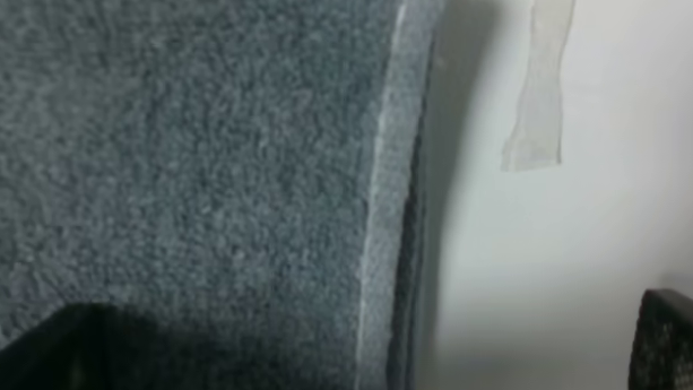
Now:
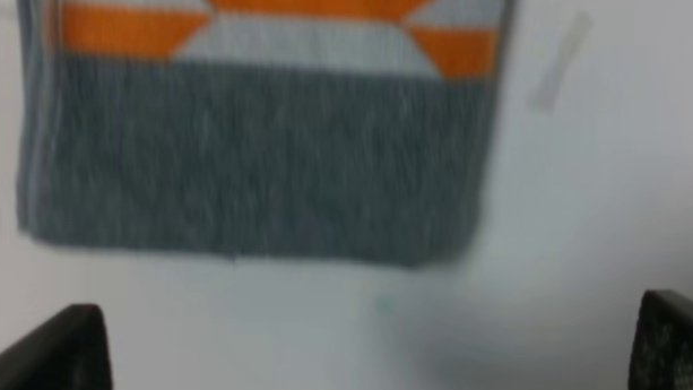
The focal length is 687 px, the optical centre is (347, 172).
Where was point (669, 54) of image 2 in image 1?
out of view
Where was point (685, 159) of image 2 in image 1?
out of view
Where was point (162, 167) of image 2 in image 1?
out of view
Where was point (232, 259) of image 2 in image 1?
out of view
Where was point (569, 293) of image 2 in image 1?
out of view
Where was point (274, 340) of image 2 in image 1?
out of view
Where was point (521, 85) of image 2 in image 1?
[472, 136]
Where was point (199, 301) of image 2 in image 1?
out of view
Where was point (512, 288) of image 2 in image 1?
out of view
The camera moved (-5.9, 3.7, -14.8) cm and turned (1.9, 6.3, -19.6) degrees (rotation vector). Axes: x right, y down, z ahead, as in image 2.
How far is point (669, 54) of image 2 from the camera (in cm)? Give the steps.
Same point in image 1: out of view, so can't triangulate
Estimated depth ~ 26.8 cm
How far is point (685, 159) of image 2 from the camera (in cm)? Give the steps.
Same point in image 1: out of view, so can't triangulate
Estimated depth ~ 28.0 cm
